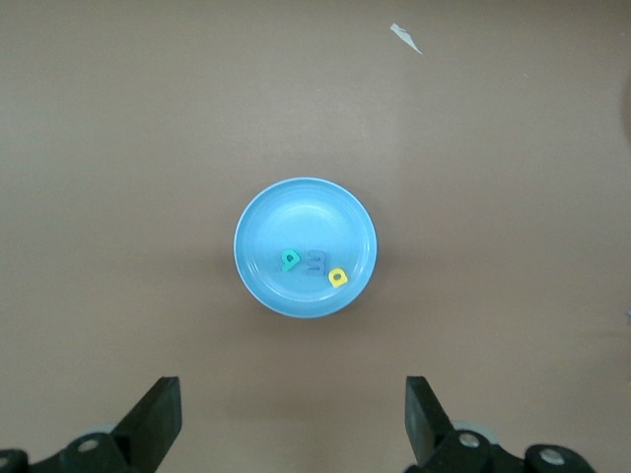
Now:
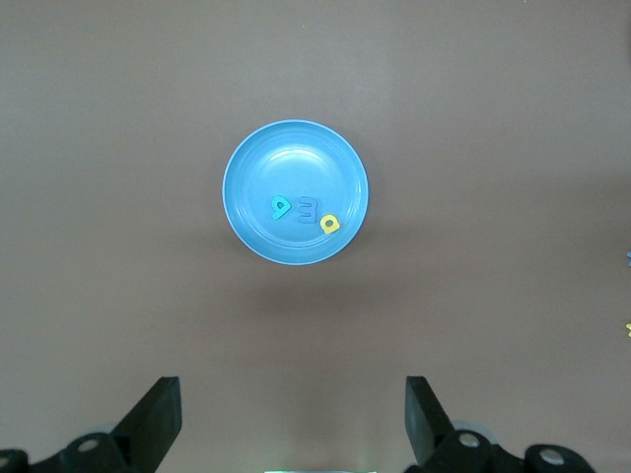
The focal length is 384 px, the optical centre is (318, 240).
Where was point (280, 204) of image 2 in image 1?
[290, 257]
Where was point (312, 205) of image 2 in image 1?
[321, 259]
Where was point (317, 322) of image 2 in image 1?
[322, 374]
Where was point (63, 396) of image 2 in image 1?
[57, 446]
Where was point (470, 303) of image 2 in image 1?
[474, 357]
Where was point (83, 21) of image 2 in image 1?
[108, 79]
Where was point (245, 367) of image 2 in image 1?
[247, 418]
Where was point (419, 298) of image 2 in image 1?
[424, 351]
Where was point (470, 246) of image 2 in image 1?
[474, 301]
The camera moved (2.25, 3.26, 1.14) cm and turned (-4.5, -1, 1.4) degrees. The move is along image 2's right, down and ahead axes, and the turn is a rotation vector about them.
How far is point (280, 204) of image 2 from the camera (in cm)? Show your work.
Same point in image 1: (290, 257)
Lens distortion: small
With the camera's turn undone = (290, 257) rotated by (4.5, 1, -1.4) degrees = (297, 227)
Parallax in y = 227 - 204 = 23 px
Pixels from centre = 227 - 240 = -13 px
Depth = (focal length · move down - pixels from centre · move ahead) / parallax = (384 · 3.26 - (-13) · 1.14) / 23 = (1251.84 - (-14.82)) / 23 = 1266.66 / 23 = 55.1 cm
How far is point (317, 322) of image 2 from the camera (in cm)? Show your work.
Same point in image 1: (322, 374)
Lens distortion: small
With the camera's turn undone = (322, 374) rotated by (4.5, 1, -1.4) degrees = (331, 341)
Parallax in y = 341 - 322 = 19 px
Pixels from centre = 341 - 240 = 101 px
Depth = (focal length · move down - pixels from centre · move ahead) / parallax = (384 · 3.26 - 101 · 1.14) / 19 = (1251.84 - 115.14) / 19 = 1136.7 / 19 = 59.8 cm
